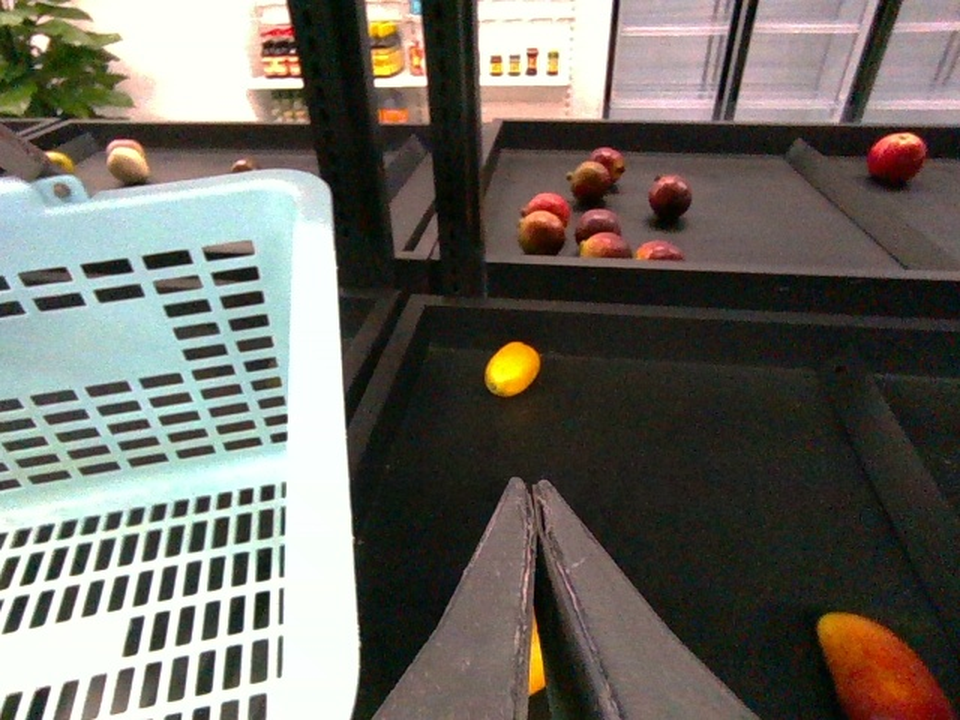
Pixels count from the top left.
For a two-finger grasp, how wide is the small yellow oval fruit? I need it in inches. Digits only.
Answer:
3.3
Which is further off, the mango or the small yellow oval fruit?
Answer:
small yellow oval fruit
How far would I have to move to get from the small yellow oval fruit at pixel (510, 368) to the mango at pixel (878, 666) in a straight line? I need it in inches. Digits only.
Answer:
18.2
